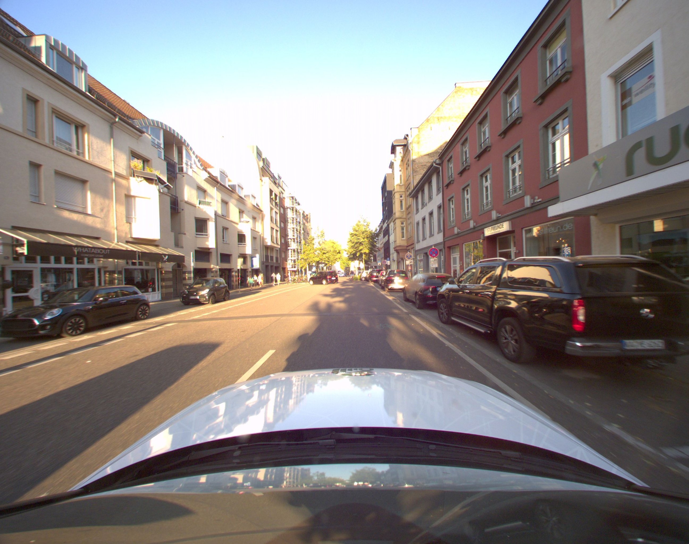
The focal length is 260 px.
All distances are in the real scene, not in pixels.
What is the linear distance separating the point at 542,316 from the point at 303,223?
2705 inches

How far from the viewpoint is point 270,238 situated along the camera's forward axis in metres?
37.9

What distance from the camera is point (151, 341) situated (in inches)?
251

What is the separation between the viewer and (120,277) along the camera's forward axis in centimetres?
1428

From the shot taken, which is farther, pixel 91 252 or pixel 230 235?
pixel 230 235

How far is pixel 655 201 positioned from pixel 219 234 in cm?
2776

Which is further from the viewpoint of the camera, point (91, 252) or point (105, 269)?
point (105, 269)

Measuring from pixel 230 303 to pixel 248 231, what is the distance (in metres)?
17.6

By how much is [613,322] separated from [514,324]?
125 centimetres

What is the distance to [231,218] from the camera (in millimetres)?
27954

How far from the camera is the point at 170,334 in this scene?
701 cm

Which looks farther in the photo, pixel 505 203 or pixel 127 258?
pixel 127 258

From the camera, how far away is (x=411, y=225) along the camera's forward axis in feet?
101

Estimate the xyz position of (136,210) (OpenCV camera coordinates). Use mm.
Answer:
(-12873, -3589, 15578)

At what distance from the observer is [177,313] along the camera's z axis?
39.1ft

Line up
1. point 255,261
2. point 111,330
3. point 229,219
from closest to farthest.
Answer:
point 111,330 → point 229,219 → point 255,261

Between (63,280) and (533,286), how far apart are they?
59.8 feet

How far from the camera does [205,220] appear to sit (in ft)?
73.4

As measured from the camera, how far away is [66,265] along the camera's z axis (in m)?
11.9

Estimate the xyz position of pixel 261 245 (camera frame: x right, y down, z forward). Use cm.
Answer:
(-1257, -361, 3693)

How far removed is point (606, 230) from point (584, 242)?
0.70m

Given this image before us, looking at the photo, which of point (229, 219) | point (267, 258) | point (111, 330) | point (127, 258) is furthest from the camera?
point (267, 258)

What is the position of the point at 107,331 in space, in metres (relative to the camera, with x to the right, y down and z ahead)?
(-7.68, 1.92, 8.18)
